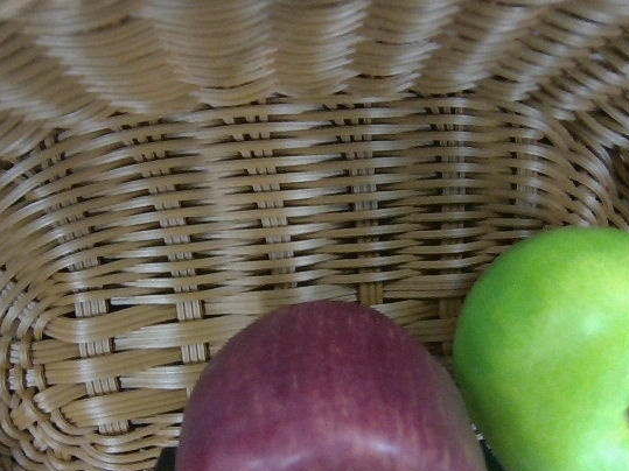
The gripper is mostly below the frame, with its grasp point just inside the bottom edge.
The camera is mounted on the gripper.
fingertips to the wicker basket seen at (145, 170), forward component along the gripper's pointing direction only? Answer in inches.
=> 0.9
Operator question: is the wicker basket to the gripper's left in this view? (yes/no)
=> Yes
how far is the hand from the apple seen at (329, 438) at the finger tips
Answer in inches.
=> 2.0
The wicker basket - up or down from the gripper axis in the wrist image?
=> up
